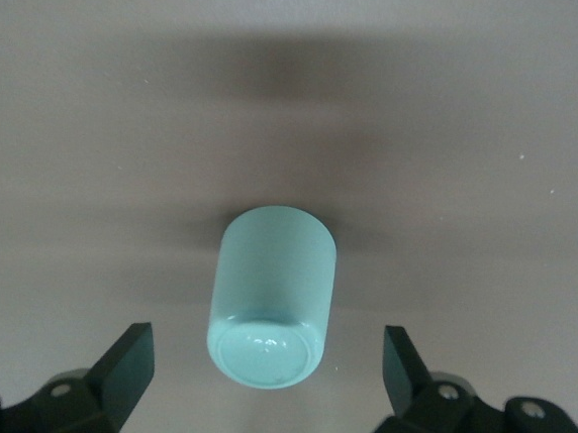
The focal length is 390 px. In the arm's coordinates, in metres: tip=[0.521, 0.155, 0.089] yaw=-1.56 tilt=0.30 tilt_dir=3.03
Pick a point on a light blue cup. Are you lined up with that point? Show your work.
Light blue cup: at (274, 277)
Going straight down, the gripper lands at: (274, 321)
Gap right in the image ≈ -0.002 m
Gap up in the image ≈ 0.006 m
Image right, in the arm's axes = (cos(yaw), sin(yaw)) = (cos(-1.56), sin(-1.56)) = (0.011, -1.000)
Image up, in the arm's axes = (-sin(yaw), cos(yaw)) = (1.000, 0.011)
Move = gap right × image right + gap up × image up = -0.002 × (0.011, -1.000) + 0.006 × (1.000, 0.011) = (0.006, 0.002) m
Target = tip + move = (0.521, 0.155) + (0.006, 0.002) = (0.527, 0.157) m
Distance to move = √(0.006² + 0.002²) = 0.006 m
Lined up (within 0.02 m)? 0.006 < 0.02, so yes
